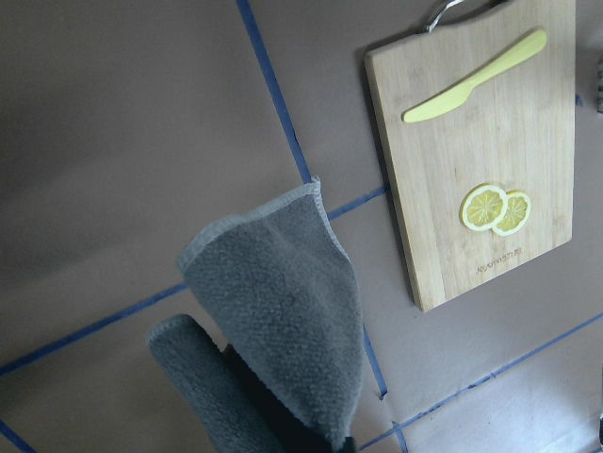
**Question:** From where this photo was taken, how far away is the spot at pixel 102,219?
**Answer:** 40.1 centimeters.

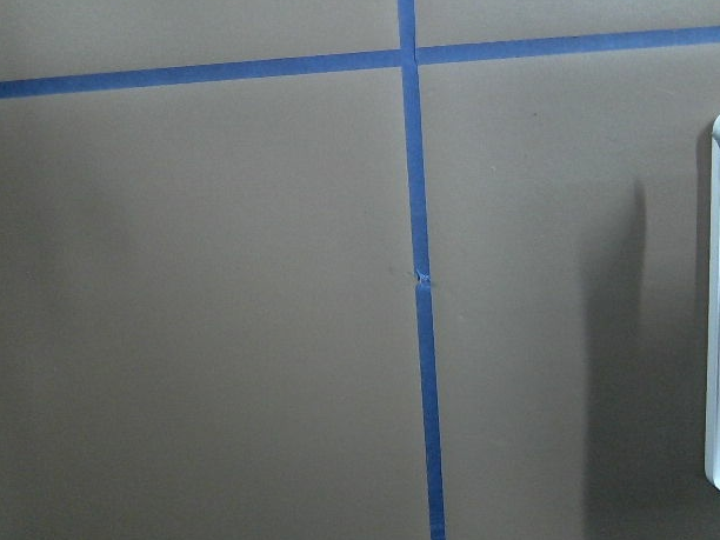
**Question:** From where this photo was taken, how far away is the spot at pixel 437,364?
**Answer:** 35.2 centimeters.

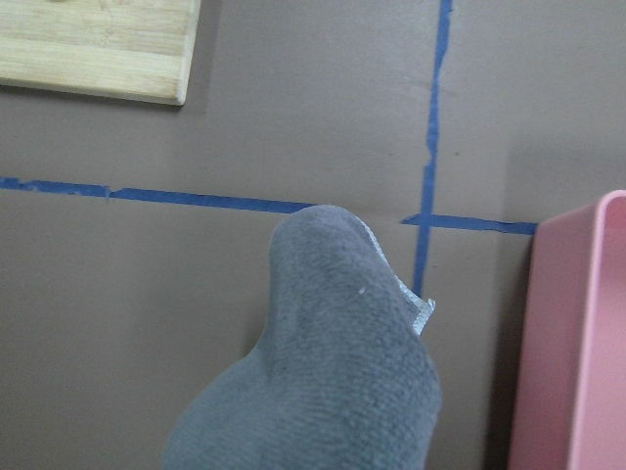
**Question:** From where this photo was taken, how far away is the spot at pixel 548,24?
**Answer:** 38.2 centimeters.

